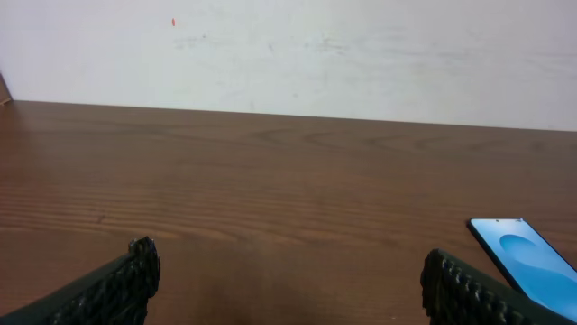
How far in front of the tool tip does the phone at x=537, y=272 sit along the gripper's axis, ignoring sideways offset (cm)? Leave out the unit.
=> 14.7
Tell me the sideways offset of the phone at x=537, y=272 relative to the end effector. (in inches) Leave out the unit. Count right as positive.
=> 10.0
